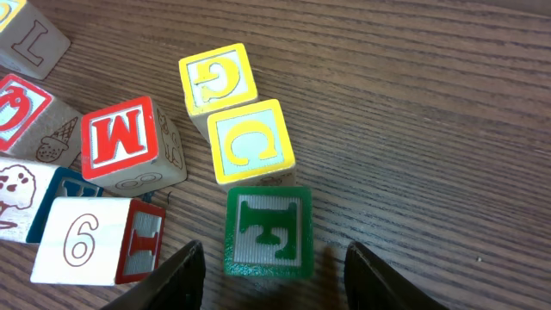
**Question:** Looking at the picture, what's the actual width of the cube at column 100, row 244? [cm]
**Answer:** Around 2.9 cm

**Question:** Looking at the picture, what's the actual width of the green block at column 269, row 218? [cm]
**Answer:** Around 2.9 cm

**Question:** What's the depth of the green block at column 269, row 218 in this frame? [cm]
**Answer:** Around 9.5 cm

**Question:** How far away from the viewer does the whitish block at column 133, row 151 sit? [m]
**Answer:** Around 0.108 m

